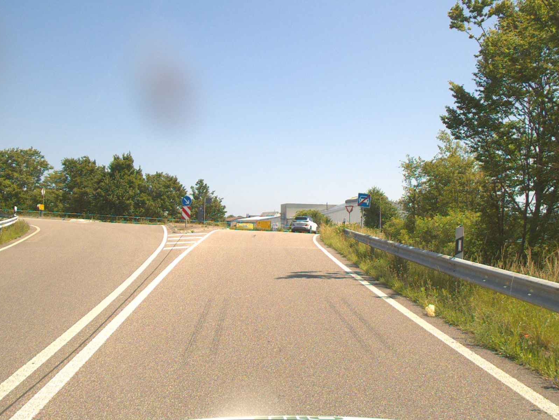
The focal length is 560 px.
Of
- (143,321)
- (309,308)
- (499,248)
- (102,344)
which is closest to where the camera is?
(102,344)

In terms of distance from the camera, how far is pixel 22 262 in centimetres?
1512

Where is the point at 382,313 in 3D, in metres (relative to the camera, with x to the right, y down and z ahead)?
(1.50, 1.43, 8.27)

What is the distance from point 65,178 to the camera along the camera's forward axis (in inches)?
2902

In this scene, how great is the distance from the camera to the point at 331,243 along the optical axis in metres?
23.5

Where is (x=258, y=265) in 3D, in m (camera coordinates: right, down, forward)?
(-0.55, 1.38, 14.67)

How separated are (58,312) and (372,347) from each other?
4.62 metres

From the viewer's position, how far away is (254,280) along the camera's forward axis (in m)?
11.7

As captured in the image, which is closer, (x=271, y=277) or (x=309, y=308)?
(x=309, y=308)

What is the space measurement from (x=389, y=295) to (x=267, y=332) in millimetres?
3702

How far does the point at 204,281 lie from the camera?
11382 millimetres

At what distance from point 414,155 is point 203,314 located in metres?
28.2

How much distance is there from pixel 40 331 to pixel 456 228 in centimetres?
2023

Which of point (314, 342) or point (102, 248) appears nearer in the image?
point (314, 342)

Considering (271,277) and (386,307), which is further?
(271,277)

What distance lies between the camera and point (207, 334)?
22.4 ft

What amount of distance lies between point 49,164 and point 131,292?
69213 mm

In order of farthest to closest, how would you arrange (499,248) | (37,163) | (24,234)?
(37,163) → (24,234) → (499,248)

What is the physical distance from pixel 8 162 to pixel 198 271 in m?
68.6

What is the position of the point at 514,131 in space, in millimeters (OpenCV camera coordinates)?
(8735, -2784, 21180)

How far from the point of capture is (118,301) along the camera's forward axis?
896cm

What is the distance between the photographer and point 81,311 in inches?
323

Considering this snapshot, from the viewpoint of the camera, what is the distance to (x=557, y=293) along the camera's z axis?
250 inches
